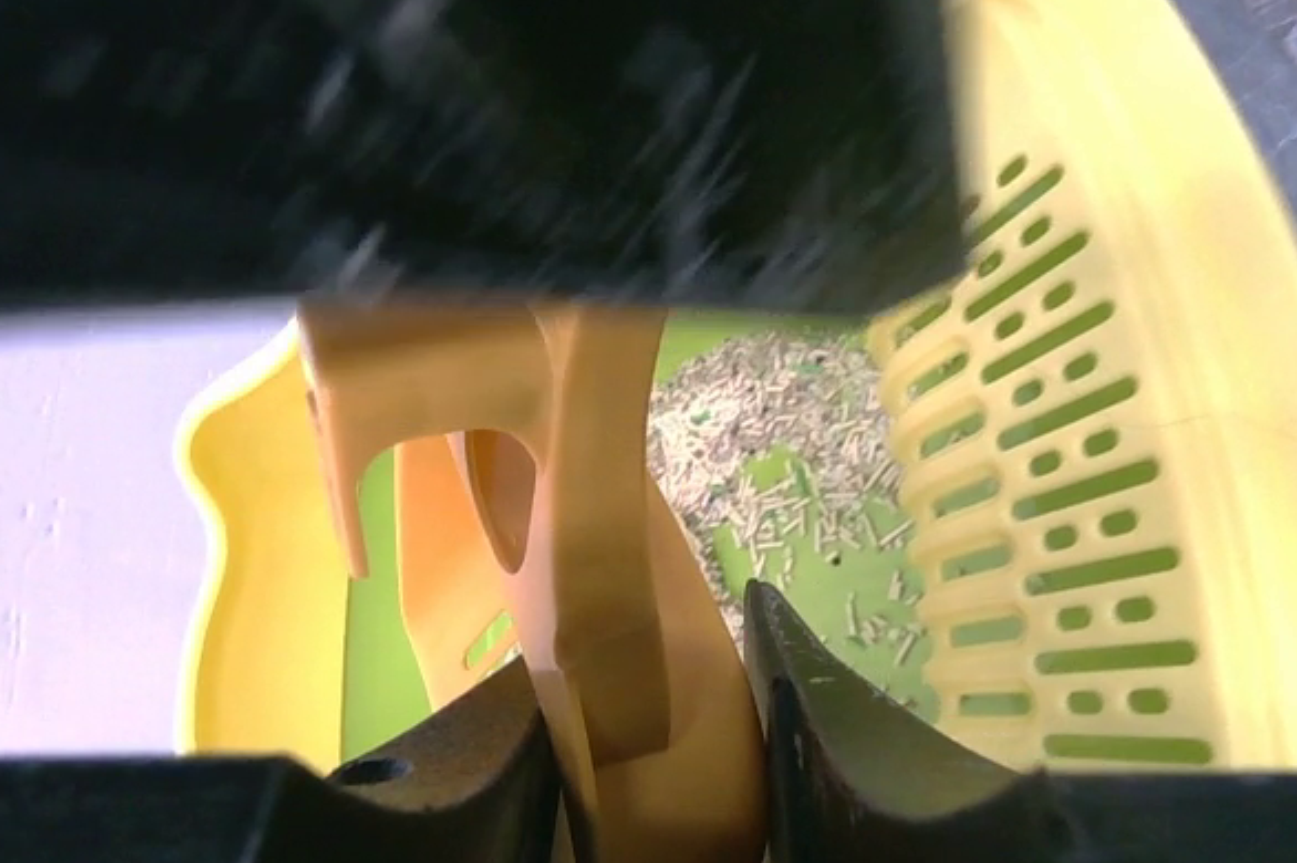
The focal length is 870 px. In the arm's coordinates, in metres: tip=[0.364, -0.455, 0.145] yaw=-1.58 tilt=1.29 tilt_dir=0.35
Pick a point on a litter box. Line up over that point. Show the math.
Litter box: pixel (1132, 439)
Spot straight below the gripper: (796, 620)
Offset right in the image ≈ 0.065 m
Offset up in the image ≈ 0.021 m
Image right, in the arm's axes = (cos(yaw), sin(yaw)) = (cos(-1.58), sin(-1.58)) = (-0.009, -1.000)
Image up, in the arm's axes = (-sin(yaw), cos(yaw)) = (1.000, -0.009)
Move = offset right · image right + offset up · image up = 0.065 · (-0.009, -1.000) + 0.021 · (1.000, -0.009) = (0.020, -0.065) m
Goal = tip + move = (0.364, -0.455) + (0.020, -0.065) = (0.384, -0.520) m
Distance to move = √(0.020² + (-0.065)²) = 0.068 m
Lined up to begin with (within 0.02 m)? 0.068 ≥ 0.02, so no
